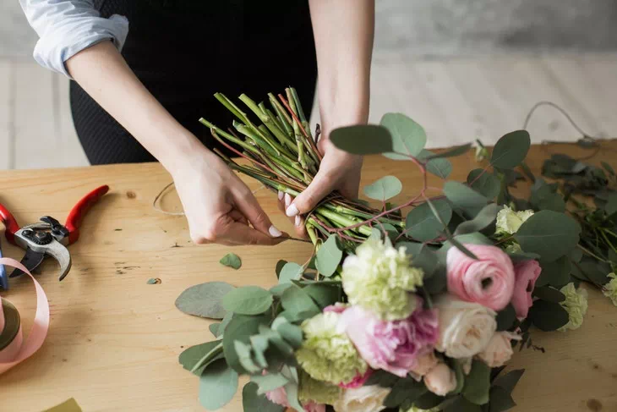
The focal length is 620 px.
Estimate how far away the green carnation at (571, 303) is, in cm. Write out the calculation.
Endpoints: (573, 282), (571, 330)
Physical span ≈ 7.1 cm
Span in the image = √((573 - 571)² + (330 - 282)²) = 48 px
Depth = focal length × physical span / span in the image = 620 × 7.1 / 48 = 91.7 cm
